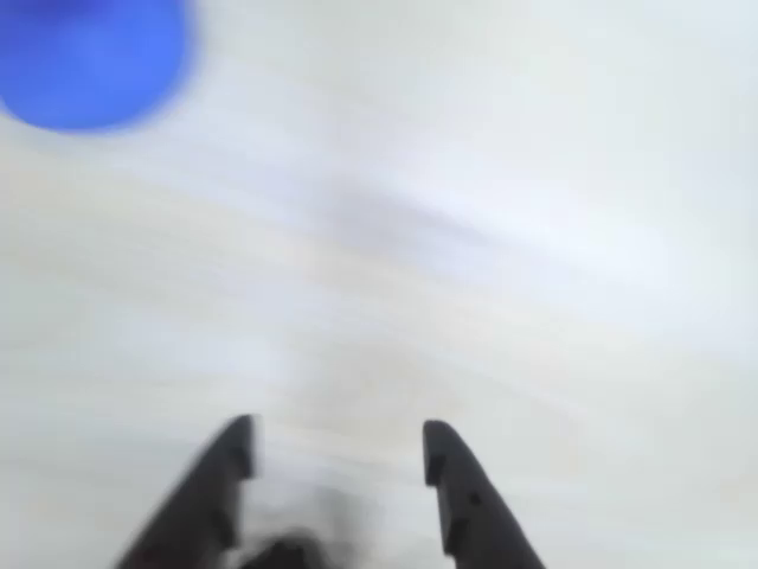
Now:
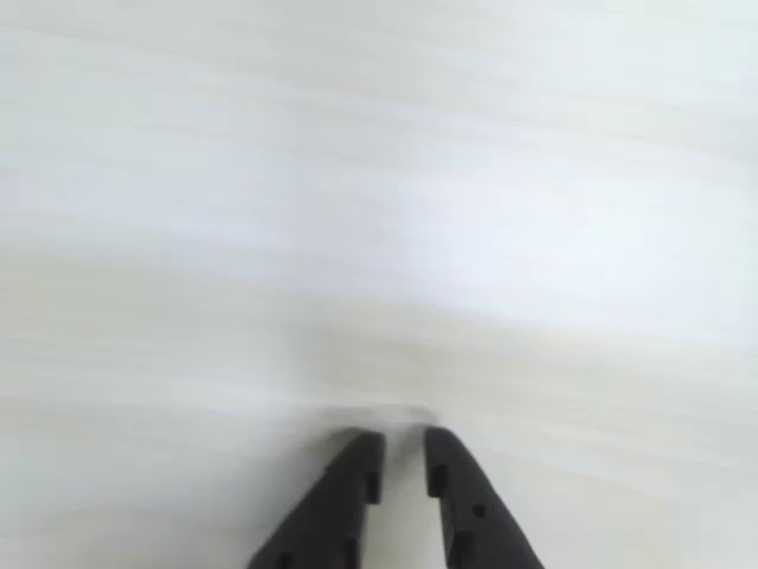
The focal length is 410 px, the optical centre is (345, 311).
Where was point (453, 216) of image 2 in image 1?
[477, 269]
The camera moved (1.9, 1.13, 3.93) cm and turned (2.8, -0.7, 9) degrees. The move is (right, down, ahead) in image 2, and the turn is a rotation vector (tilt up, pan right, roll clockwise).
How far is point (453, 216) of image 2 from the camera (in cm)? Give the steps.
In image 1: (477, 269)
Lens distortion: small
With the camera's turn undone = (477, 269) rotated by (-2.8, 0.7, -9) degrees = (475, 268)
Shift in y = 268 - 216 = 52 px
Pixels from centre = 268 - 311 = -43 px
Depth = (focal length × move down - pixels from centre × move ahead) / shift = (410 × 1.13 - (-43) × 3.93) / 52 = (463.3 - (-168.99)) / 52 = 632.29 / 52 = 12.2 cm
